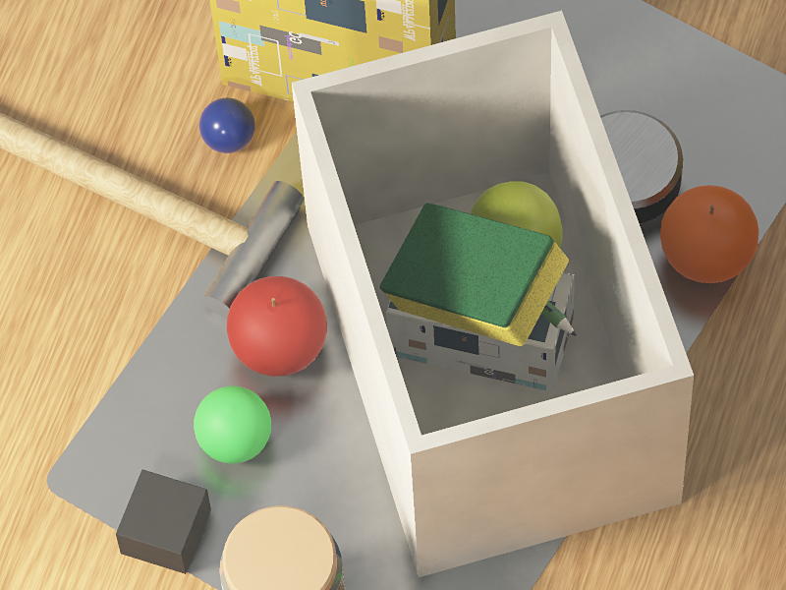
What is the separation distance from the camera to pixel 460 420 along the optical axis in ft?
8.960

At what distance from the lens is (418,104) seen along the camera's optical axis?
105.13 inches

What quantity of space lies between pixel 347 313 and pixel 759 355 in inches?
12.52

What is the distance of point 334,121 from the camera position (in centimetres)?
265.7

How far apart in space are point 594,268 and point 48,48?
1.574 ft

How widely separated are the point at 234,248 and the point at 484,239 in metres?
0.263

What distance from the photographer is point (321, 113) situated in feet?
8.667

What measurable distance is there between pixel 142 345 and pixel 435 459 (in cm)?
35.1

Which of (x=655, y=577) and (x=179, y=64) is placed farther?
(x=179, y=64)

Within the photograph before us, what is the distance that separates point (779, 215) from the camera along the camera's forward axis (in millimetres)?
2803

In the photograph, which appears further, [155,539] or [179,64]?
[179,64]

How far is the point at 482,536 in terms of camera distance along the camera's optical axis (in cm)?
264.6

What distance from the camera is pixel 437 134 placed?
2718mm

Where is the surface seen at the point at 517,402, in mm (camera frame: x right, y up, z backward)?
(92, -80, -2736)

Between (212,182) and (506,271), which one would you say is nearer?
(506,271)

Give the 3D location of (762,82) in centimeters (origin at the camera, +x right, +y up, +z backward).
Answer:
(28.6, 16.4, -285.4)

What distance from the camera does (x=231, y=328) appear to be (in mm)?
2719
